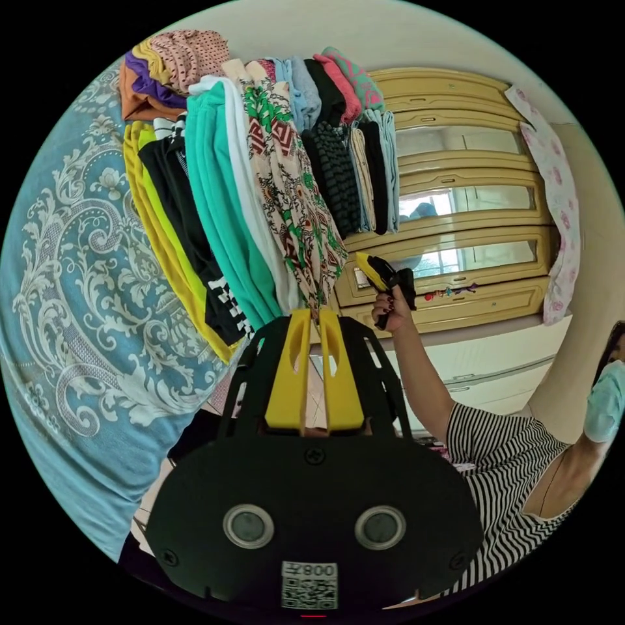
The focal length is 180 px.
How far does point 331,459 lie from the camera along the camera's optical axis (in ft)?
0.15

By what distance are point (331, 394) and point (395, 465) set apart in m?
0.04

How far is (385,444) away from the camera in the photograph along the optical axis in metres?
0.05

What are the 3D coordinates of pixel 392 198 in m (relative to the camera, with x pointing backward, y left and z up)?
(-1.199, -0.620, 0.958)

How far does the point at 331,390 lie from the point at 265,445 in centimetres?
3.5

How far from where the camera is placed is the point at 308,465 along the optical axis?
44mm

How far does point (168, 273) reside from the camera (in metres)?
0.61

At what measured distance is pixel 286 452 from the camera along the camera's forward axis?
4.7 cm

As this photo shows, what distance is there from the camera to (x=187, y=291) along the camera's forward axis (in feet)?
2.17

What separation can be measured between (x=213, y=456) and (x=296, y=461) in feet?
0.09

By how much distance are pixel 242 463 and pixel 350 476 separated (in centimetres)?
3.3

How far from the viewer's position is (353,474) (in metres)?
0.04

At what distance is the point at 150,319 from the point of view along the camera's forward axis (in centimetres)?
52.3

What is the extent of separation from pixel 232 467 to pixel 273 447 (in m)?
0.01

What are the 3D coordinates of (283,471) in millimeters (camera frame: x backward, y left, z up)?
(-43, 9, -45)

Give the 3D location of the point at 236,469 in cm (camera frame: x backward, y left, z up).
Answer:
(-4.2, 2.4, -4.7)

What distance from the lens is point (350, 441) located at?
50 millimetres

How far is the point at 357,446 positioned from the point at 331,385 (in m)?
0.03
